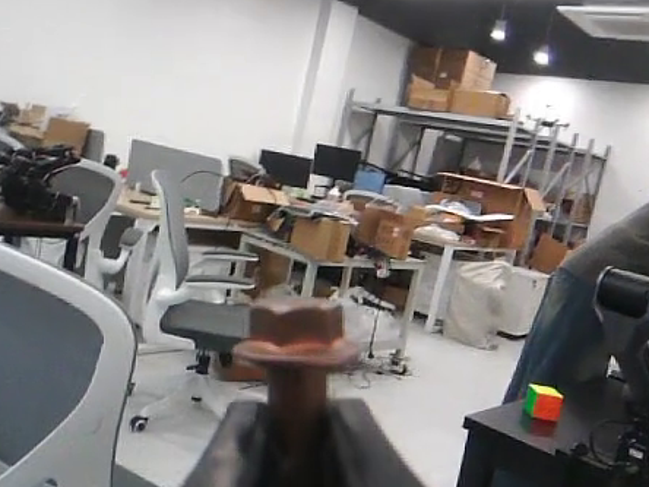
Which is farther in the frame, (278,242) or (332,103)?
(332,103)

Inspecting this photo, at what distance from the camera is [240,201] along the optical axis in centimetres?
359.4

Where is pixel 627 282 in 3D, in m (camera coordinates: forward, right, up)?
(1.080, 0.444, -0.058)

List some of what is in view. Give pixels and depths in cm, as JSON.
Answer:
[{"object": "bolt", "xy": [295, 351], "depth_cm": 10.7}]

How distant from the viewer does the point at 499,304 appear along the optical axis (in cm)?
515.0

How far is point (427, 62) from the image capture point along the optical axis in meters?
6.84

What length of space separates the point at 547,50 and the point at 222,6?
297.8 cm

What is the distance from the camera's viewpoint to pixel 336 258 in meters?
3.46

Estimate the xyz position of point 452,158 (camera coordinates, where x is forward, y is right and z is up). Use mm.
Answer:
(6821, 1201, 798)

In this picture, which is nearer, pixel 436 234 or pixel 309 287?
pixel 309 287

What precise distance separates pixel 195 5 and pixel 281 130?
127.7 centimetres

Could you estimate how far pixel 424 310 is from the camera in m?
5.41

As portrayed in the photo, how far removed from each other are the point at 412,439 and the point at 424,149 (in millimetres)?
4094

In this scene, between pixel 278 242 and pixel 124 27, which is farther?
pixel 124 27

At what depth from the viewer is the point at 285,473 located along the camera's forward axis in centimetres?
10.8

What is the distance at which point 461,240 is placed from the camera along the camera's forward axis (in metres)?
5.22

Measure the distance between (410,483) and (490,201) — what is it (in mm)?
5669

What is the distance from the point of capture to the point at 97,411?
0.95 meters
